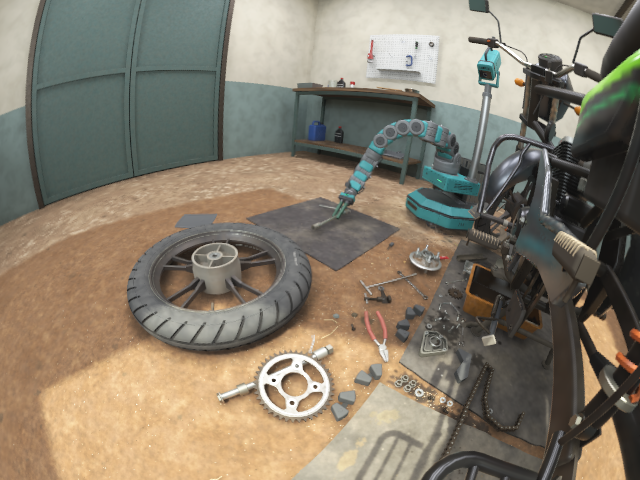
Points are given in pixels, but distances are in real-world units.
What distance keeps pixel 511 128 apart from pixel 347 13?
258.2cm

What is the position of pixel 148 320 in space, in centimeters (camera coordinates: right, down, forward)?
(-42.2, 19.8, 47.3)

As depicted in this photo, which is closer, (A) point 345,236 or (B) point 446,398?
(B) point 446,398

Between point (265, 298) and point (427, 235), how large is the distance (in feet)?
3.231

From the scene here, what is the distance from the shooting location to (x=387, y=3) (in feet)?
6.367

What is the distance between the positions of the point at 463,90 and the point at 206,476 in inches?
123.80

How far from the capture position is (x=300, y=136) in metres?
3.455

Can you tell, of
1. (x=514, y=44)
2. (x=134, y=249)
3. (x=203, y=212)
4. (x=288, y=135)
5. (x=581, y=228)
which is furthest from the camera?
(x=288, y=135)

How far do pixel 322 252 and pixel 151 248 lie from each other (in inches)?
26.06

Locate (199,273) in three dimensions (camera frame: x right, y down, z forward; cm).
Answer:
(-36.1, 10.0, 66.5)

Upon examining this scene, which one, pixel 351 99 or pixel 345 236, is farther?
pixel 351 99

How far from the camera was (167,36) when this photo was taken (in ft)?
4.702

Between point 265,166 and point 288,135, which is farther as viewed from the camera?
point 288,135

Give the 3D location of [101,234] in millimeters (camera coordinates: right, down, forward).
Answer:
(-1141, -29, 911)

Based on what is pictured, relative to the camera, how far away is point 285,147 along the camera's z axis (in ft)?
10.896

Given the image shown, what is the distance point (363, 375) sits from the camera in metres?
0.481

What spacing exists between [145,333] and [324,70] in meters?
3.619

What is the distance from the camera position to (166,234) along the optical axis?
988 mm

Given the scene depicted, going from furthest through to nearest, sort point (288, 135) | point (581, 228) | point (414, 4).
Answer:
point (288, 135) > point (414, 4) > point (581, 228)

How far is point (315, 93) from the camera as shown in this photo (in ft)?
8.130

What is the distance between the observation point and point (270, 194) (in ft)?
5.186

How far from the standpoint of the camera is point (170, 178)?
1841 millimetres

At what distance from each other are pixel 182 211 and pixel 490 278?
5.098ft
